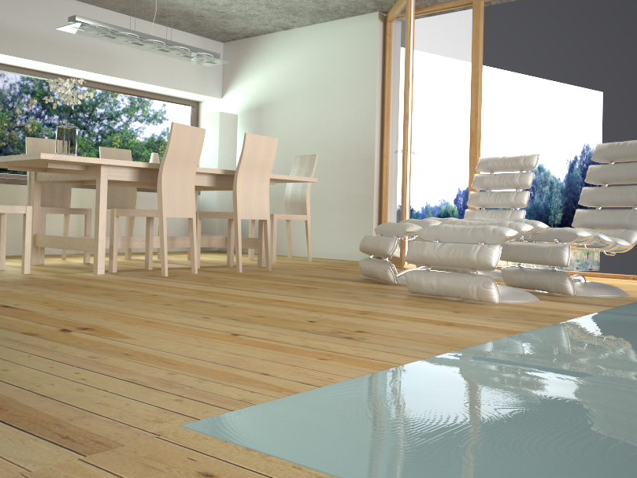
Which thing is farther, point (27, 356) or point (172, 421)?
point (27, 356)

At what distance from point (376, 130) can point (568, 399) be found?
17.5 feet

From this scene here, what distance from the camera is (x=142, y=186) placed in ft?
19.3

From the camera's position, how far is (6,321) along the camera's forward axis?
8.35ft

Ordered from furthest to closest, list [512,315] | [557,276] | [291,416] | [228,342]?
1. [557,276]
2. [512,315]
3. [228,342]
4. [291,416]

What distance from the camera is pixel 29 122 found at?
6722mm

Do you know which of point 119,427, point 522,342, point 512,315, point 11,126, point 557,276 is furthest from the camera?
point 11,126

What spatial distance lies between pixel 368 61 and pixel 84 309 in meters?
4.64

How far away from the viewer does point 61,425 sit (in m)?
1.34

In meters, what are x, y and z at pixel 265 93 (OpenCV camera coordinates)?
(-0.59, -1.62, 7.69)

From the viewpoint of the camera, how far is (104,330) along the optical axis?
7.96ft

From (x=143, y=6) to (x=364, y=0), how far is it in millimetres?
2175

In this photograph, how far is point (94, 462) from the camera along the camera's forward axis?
1.15 meters

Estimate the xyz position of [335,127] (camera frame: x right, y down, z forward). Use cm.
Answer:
(18, -113, 708)

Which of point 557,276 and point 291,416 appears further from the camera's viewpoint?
point 557,276

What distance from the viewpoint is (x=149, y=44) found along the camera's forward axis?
5.35m

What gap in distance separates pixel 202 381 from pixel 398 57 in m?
5.12

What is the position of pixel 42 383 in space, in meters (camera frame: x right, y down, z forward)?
(-0.65, 0.34, 1.66)

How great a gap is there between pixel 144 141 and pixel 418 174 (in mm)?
17783

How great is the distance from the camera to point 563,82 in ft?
19.0

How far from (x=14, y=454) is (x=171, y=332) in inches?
49.1

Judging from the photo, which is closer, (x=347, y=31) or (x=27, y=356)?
(x=27, y=356)

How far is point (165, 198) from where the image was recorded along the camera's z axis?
15.1ft
